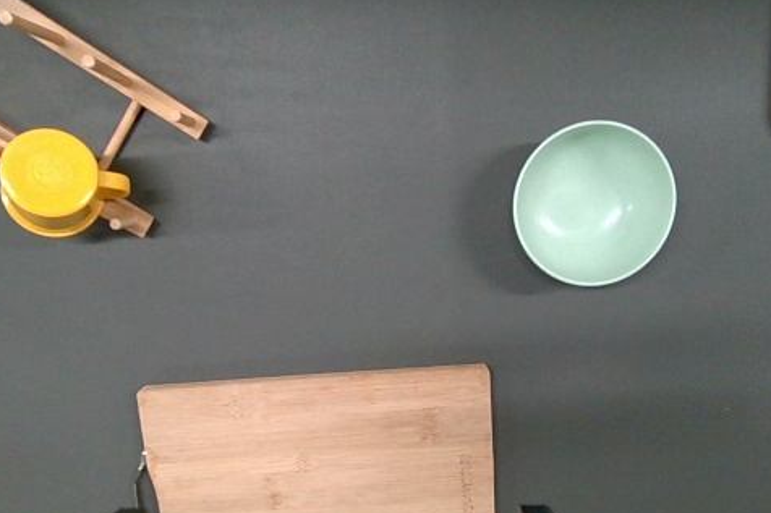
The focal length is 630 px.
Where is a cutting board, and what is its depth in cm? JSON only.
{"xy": [319, 489], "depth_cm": 60.4}
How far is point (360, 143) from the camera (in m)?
0.56
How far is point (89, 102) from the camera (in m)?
0.55
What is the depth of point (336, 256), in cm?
57.6
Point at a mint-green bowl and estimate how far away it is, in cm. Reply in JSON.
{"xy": [595, 204], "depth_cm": 55.6}
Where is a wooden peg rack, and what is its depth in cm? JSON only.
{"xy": [33, 29], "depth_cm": 46.8}
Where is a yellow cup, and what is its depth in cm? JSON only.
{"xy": [51, 182], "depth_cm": 45.9}
